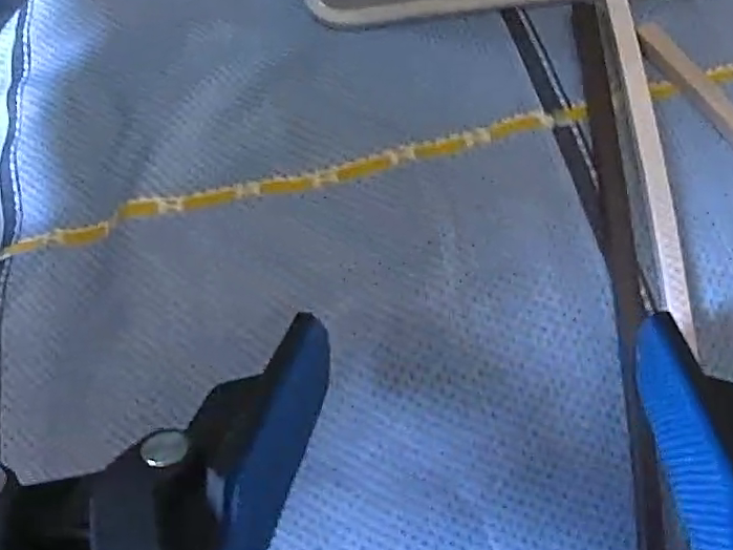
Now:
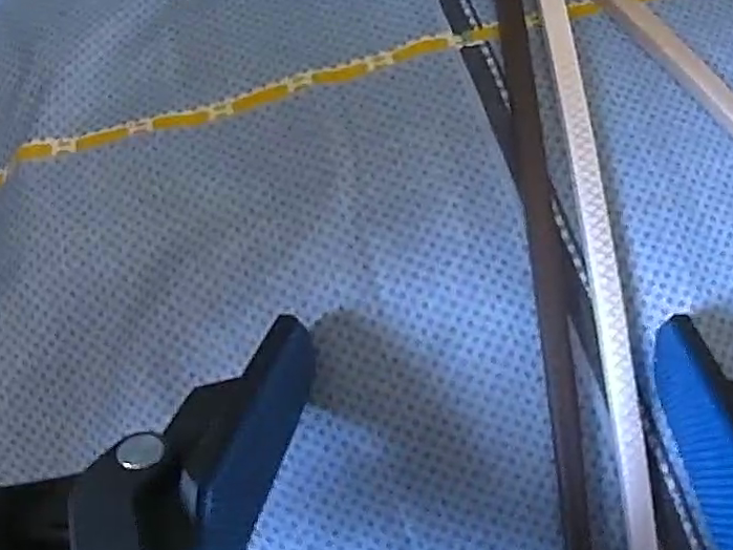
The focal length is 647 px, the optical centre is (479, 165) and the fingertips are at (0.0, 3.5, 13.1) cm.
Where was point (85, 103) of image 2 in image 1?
[190, 163]
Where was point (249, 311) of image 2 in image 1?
[356, 368]
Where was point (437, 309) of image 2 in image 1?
[533, 371]
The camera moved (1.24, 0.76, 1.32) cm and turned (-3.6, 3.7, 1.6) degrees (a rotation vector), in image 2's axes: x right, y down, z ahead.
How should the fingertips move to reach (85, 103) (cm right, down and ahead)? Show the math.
Match in image 1: (190, 163)
Lens distortion: too large to triangulate
Estimated depth ≈ 14.3 cm
Right of the camera ≈ -10.1 cm
Down from the camera ≈ -1.6 cm
From the fingertips = (right, down, depth) − fingertips = (-10.1, -1.6, 14.3) − (0.0, 3.5, 13.1) = (-10.1, -5.1, 1.2) cm
Between the fingers? no
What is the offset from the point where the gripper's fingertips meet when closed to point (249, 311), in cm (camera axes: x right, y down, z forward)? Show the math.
Match in image 1: (356, 368)
Lens distortion: too large to triangulate
Estimated depth ≈ 12.4 cm
Right of the camera ≈ -4.7 cm
Down from the camera ≈ 3.0 cm
From the fingertips = (right, down, depth) − fingertips = (-4.7, 3.0, 12.4) − (0.0, 3.5, 13.1) = (-4.7, -0.5, -0.7) cm
Between the fingers? maybe
